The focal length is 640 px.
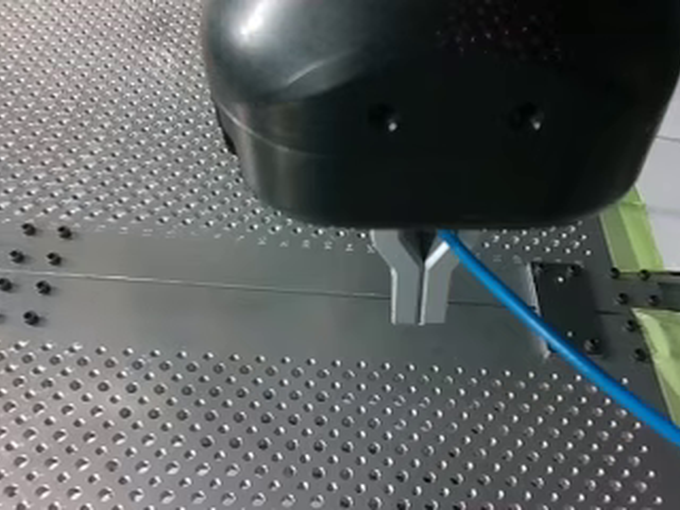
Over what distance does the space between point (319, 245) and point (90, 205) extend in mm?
210

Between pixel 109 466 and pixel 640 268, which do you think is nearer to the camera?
pixel 109 466

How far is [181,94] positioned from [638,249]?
1.642 ft

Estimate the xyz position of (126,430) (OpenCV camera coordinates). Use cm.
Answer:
(-15.1, 12.5, 46.5)

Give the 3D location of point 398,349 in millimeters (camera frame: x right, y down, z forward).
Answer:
(48, 78, 527)

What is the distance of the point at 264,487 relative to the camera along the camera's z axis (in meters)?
0.444

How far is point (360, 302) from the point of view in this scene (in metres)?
0.553

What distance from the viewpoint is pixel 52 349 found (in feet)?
1.647

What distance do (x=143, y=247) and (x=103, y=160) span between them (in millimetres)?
121

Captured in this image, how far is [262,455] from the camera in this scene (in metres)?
0.459

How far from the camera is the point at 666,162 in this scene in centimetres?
71.6

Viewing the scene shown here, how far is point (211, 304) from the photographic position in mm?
540

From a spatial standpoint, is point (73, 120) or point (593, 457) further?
point (73, 120)

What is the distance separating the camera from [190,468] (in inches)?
17.69

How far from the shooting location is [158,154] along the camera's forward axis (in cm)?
65.1

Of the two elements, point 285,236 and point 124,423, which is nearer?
point 124,423

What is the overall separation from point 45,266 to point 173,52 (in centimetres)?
32.4
